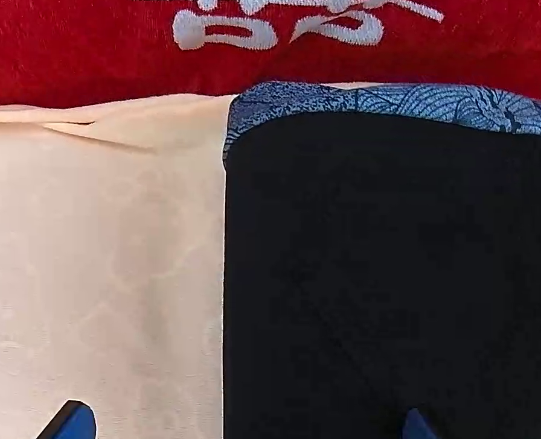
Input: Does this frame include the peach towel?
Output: Yes.
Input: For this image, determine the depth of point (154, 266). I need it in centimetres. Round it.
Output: 22 cm.
